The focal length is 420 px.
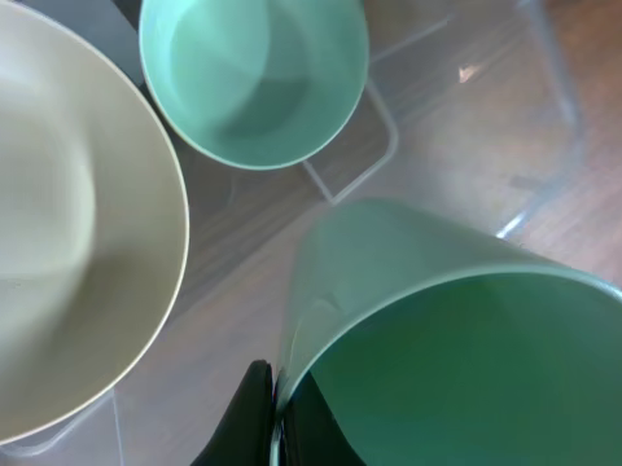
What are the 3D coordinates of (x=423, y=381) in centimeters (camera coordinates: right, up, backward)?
(4.0, -5.3, -15.3)

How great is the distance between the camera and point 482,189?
1.225 feet

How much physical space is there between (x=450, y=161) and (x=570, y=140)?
0.136m

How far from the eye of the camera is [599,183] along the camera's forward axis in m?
0.427

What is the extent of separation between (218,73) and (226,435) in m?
0.233

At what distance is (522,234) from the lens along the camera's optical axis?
15.86 inches

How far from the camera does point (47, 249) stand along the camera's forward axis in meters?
0.228

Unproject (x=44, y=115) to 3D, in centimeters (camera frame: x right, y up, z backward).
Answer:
(-14.2, 6.3, -21.5)

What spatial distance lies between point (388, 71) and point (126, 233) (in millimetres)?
218

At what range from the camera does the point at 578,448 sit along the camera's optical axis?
115 mm

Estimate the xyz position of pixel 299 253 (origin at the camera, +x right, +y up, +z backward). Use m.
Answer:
(-0.008, -0.014, -0.289)

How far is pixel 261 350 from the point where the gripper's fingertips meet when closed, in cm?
23.8

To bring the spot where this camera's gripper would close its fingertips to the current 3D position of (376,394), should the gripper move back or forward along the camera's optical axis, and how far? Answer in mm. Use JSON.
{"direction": "forward", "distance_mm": 57}

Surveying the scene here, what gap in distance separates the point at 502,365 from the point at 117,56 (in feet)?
0.843

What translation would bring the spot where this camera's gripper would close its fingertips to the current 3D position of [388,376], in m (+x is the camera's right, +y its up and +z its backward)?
(0.036, -0.019, -0.063)

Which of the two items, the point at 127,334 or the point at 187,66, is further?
the point at 187,66

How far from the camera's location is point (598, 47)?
390 millimetres

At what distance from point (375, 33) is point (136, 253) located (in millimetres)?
225

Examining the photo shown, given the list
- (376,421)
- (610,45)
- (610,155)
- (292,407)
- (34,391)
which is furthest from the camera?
(610,155)

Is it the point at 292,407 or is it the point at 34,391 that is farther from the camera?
the point at 34,391

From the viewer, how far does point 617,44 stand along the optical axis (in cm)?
39.8

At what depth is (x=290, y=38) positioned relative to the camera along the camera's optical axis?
25.9cm

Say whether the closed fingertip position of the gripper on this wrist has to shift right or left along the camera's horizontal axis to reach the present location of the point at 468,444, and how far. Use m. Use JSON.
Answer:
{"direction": "right", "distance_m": 0.056}

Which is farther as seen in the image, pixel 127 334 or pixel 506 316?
pixel 127 334

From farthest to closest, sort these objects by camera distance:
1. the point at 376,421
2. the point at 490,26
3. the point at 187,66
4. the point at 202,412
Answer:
the point at 490,26, the point at 202,412, the point at 187,66, the point at 376,421

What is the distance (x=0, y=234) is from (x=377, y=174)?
0.252m

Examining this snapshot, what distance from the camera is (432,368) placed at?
0.155 m
